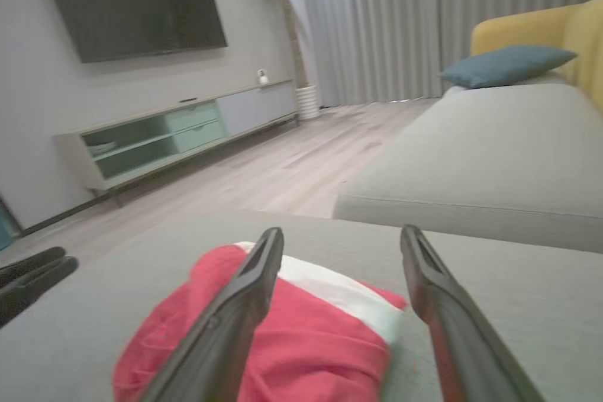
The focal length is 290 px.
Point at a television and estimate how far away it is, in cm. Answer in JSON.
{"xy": [136, 13], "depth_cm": 199.5}
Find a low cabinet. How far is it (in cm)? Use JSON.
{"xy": [184, 135], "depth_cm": 214.7}
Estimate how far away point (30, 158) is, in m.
1.659
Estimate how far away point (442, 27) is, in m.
3.098
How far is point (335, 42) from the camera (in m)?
3.718
